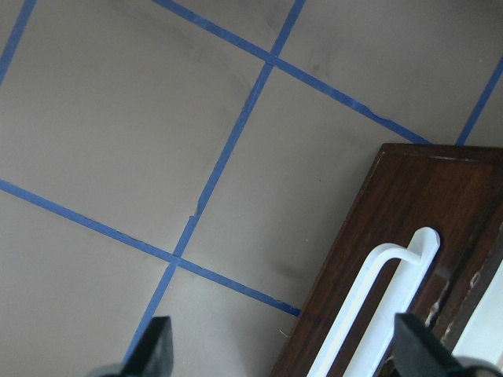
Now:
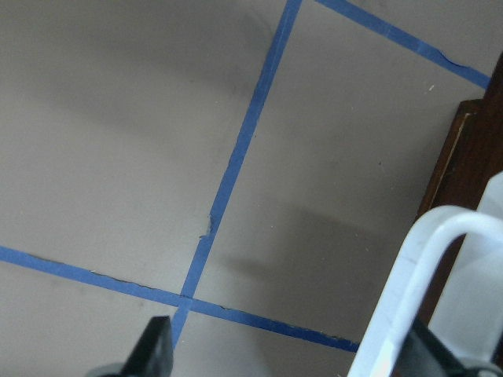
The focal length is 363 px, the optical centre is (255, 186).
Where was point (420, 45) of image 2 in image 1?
[353, 102]
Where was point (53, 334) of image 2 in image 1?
[87, 269]
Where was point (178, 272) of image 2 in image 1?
[172, 239]
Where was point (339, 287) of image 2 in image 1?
[284, 265]
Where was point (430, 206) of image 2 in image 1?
[352, 213]
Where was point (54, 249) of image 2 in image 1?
[95, 213]
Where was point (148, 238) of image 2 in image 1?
[155, 213]
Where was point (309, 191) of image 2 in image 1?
[267, 194]
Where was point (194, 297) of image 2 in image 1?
[181, 257]
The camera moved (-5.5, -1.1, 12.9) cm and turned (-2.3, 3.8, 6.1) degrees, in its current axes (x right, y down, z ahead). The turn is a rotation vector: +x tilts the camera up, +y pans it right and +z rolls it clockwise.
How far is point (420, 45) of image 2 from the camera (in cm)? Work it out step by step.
Match in image 1: (353, 102)
Lens distortion: small
With the camera's turn undone = (353, 102) rotated by (2.3, -3.8, -6.1) degrees = (318, 79)
Disparity in x = 318 - 420 = -102 px
Pixels from centre = 318 - 255 = 63 px
Depth = (focal length × move right - pixels from centre × move ahead) / disparity = (363 × (-5.5) - 63 × 12.9) / (-102) = (-1996.5 - 812.7) / (-102) = -2809.2 / (-102) = 27.5 cm
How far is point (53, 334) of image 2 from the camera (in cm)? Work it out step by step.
Match in image 1: (87, 269)
Lens distortion: small
With the camera's turn undone = (87, 269) rotated by (2.3, -3.8, -6.1) degrees = (68, 275)
Disparity in y = 275 - 334 = -59 px
Pixels from centre = 275 - 186 = 89 px
Depth = (focal length × move down - pixels from centre × move ahead) / disparity = (363 × (-1.1) - 89 × 12.9) / (-59) = (-399.3 - 1148.1) / (-59) = -1547.4 / (-59) = 26.2 cm
